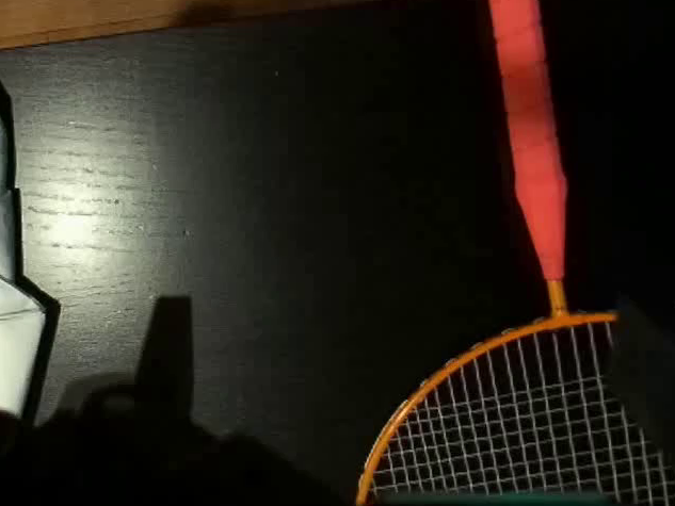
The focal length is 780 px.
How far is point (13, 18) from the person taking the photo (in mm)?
1110

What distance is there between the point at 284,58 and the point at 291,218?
92 millimetres

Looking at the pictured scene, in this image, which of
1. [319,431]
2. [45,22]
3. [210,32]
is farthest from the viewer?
[45,22]

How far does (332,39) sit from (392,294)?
0.494 ft

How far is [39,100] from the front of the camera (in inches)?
17.39

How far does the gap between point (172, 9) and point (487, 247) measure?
80.6 cm

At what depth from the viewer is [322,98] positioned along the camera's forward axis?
17.39 inches

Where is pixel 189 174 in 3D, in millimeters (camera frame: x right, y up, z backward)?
(-87, 46, -449)

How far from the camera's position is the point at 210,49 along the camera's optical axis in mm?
437

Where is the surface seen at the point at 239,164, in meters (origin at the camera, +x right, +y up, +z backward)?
(-0.057, 0.051, -0.448)

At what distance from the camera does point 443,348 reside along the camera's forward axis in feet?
1.543

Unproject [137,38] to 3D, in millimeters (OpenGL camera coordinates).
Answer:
(-115, 123, -436)

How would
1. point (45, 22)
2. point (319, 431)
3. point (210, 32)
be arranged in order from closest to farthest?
point (210, 32) → point (319, 431) → point (45, 22)

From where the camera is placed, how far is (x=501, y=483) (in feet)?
1.594

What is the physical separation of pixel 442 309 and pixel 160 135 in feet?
0.633

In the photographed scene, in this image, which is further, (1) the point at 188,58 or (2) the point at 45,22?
(2) the point at 45,22

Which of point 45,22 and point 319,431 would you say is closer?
point 319,431

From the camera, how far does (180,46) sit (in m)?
0.436

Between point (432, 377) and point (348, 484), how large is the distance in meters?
0.086

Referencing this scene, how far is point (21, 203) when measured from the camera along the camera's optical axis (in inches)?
17.82

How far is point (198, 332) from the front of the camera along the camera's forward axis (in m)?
0.466

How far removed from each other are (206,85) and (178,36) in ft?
0.105
